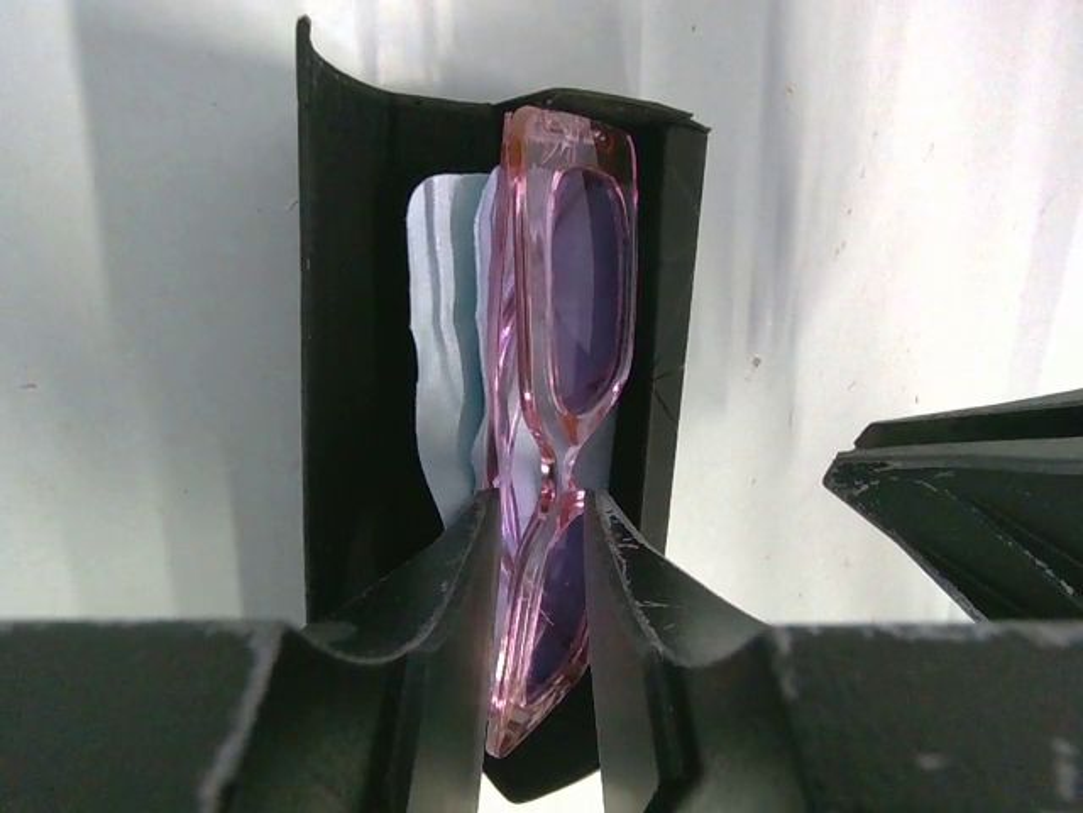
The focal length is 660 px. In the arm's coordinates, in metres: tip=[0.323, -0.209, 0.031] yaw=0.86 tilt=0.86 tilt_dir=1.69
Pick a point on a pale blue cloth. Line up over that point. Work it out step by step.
Pale blue cloth: at (444, 305)
Where the gripper would land: (538, 490)
Error right in the image ~ -0.020 m
Error up in the image ~ 0.043 m
Image right, in the arm's axes = (cos(yaw), sin(yaw)) = (cos(0.86), sin(0.86)) = (0.652, 0.758)
Image up, in the arm's axes = (-sin(yaw), cos(yaw)) = (-0.758, 0.652)
Move = error right * image right + error up * image up = -0.020 * (0.652, 0.758) + 0.043 * (-0.758, 0.652) = (-0.046, 0.013) m
Goal = tip + move = (0.323, -0.209) + (-0.046, 0.013) = (0.277, -0.196) m
Distance to move = sqrt((-0.046)**2 + 0.013**2) = 0.048 m
Lined up already (within 0.02 m)? 0.048 >= 0.02, so no
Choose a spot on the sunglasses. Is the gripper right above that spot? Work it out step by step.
Sunglasses: at (567, 288)
Where the gripper would land: (538, 490)
Error right in the image ~ 0.003 m
Error up in the image ~ 0.045 m
Image right, in the arm's axes = (cos(yaw), sin(yaw)) = (cos(0.86), sin(0.86)) = (0.652, 0.758)
Image up, in the arm's axes = (-sin(yaw), cos(yaw)) = (-0.758, 0.652)
Move = error right * image right + error up * image up = 0.003 * (0.652, 0.758) + 0.045 * (-0.758, 0.652) = (-0.032, 0.032) m
Goal = tip + move = (0.323, -0.209) + (-0.032, 0.032) = (0.291, -0.177) m
Distance to move = sqrt((-0.032)**2 + 0.032**2) = 0.045 m
Lined up (within 0.02 m)? 0.045 >= 0.02, so no
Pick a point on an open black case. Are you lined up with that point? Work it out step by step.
Open black case: at (356, 339)
Where the gripper would land: (538, 490)
Error right in the image ~ -0.033 m
Error up in the image ~ 0.036 m
Image right, in the arm's axes = (cos(yaw), sin(yaw)) = (cos(0.86), sin(0.86)) = (0.652, 0.758)
Image up, in the arm's axes = (-sin(yaw), cos(yaw)) = (-0.758, 0.652)
Move = error right * image right + error up * image up = -0.033 * (0.652, 0.758) + 0.036 * (-0.758, 0.652) = (-0.049, -0.002) m
Goal = tip + move = (0.323, -0.209) + (-0.049, -0.002) = (0.274, -0.211) m
Distance to move = sqrt((-0.049)**2 + (-0.002)**2) = 0.049 m
Lined up (within 0.02 m)? 0.049 >= 0.02, so no
